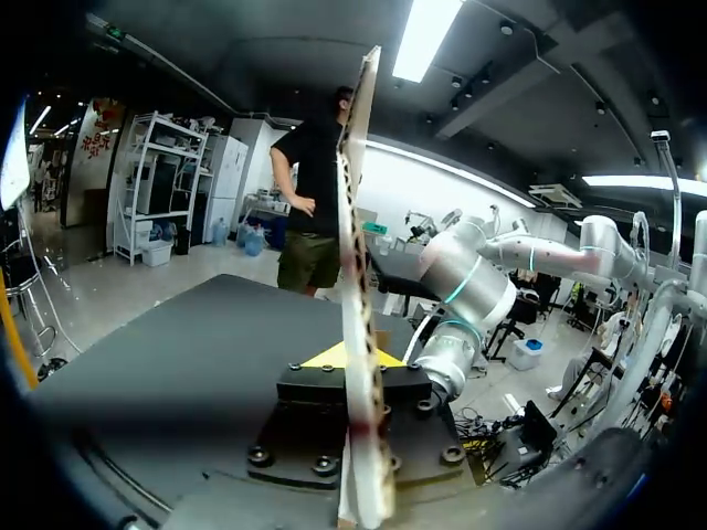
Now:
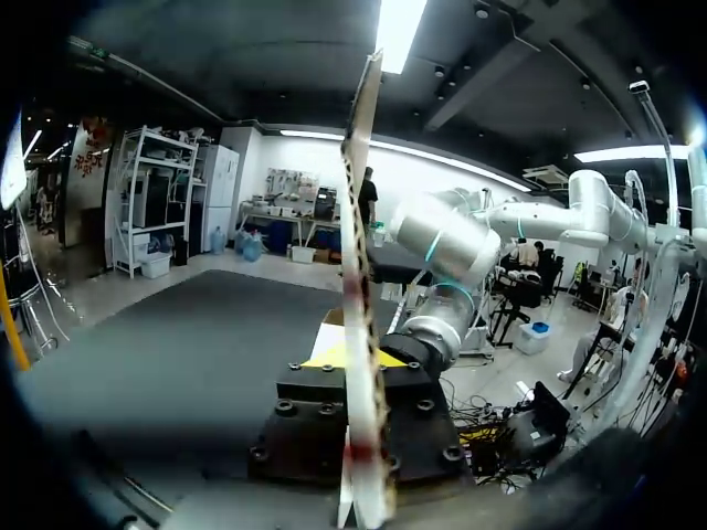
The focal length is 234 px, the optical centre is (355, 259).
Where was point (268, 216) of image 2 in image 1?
[272, 212]
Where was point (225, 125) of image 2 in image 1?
[237, 116]
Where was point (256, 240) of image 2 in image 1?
[259, 234]
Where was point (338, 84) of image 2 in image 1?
[354, 85]
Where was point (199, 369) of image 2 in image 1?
[227, 392]
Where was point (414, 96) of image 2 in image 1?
[429, 104]
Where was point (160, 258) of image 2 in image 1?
[162, 247]
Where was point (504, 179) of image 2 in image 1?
[510, 193]
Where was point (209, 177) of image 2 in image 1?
[216, 167]
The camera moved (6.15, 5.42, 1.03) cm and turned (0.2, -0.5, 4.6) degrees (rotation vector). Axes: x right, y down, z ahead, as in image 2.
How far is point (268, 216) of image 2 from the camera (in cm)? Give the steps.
In image 1: (272, 212)
Lens distortion: small
Without the rotation = (272, 212) rotated by (-0.2, 0.5, -4.6) degrees = (271, 220)
Shift in y = 220 - 216 = 4 px, too small to triangulate
Estimated depth ≈ 438.4 cm
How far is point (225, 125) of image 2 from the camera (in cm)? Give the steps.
In image 1: (237, 116)
Lens distortion: too large to triangulate
Estimated depth ≈ 404.7 cm
